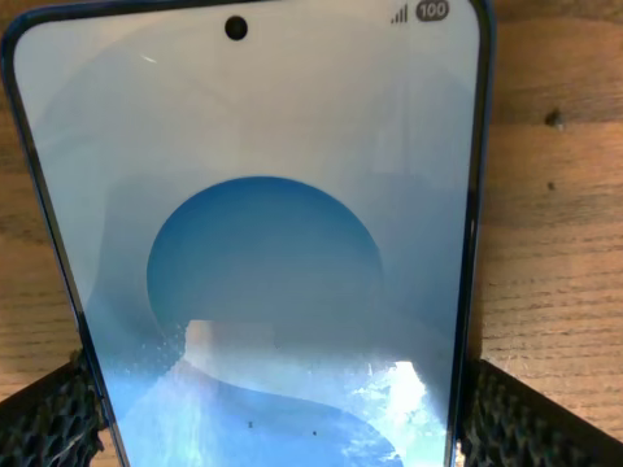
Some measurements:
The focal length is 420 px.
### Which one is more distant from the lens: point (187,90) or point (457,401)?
Point (457,401)

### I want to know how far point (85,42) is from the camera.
64 mm

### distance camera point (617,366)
99 mm

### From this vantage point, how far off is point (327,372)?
88 mm

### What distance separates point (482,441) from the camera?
90 mm

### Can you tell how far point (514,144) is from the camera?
79 mm

